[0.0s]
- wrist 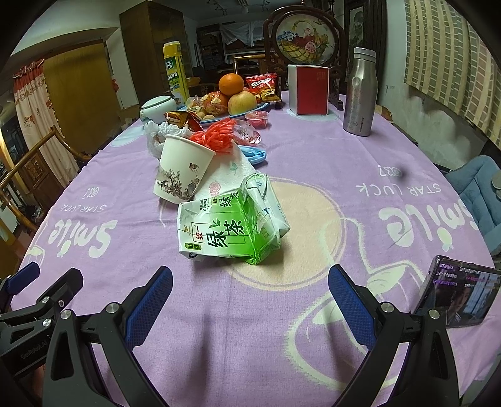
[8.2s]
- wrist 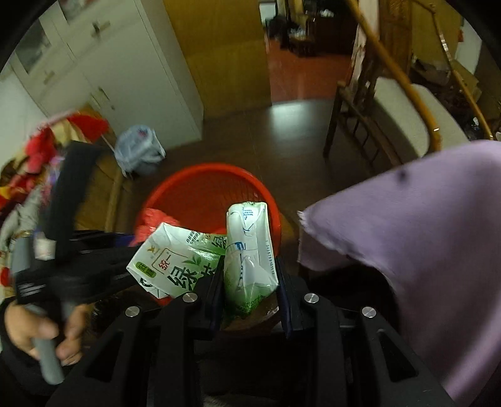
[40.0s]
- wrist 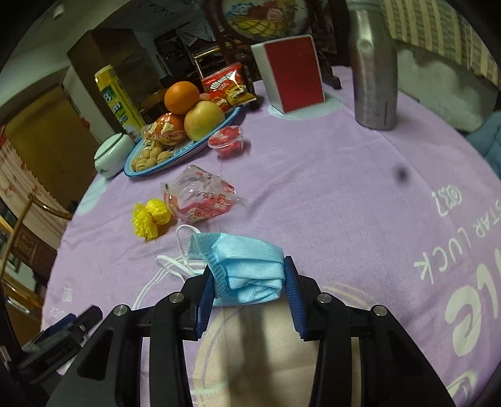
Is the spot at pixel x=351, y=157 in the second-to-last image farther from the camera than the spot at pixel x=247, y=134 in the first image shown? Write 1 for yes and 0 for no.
1
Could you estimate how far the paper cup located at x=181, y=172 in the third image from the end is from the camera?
23.0 cm
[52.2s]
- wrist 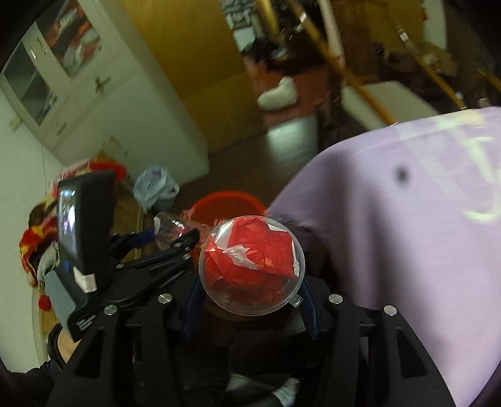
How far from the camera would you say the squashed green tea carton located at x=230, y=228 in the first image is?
20.1 cm
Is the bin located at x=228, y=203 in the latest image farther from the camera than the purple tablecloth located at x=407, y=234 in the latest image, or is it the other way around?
the bin
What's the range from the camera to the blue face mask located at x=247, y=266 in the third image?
10.6 cm
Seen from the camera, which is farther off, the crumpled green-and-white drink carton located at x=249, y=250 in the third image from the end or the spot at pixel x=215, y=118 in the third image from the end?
the spot at pixel x=215, y=118 in the third image from the end
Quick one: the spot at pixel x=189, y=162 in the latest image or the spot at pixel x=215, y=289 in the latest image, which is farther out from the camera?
the spot at pixel x=189, y=162 in the latest image
